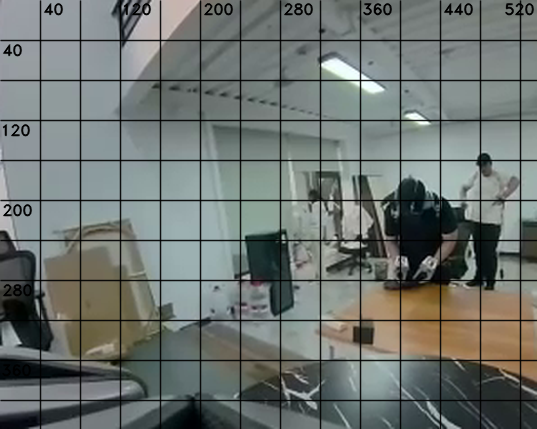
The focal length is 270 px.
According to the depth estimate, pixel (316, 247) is 5.08m from the camera.
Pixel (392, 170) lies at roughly 6.05m from the camera.
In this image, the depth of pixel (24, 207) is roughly 1.96m.
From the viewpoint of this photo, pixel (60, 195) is 2.21m away.
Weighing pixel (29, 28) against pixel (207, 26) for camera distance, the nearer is pixel (207, 26).
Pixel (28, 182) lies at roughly 2.00m from the camera.
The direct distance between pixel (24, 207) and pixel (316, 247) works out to 4.52m.
